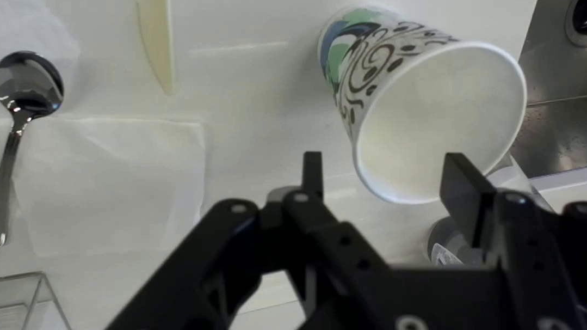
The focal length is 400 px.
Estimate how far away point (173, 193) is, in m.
0.310
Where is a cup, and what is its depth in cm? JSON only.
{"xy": [374, 60], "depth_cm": 18.4}
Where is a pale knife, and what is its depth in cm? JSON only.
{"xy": [156, 36], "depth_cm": 24.2}
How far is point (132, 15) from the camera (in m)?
0.232
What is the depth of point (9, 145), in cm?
25.5
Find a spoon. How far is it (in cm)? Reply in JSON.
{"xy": [10, 166], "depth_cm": 26.2}
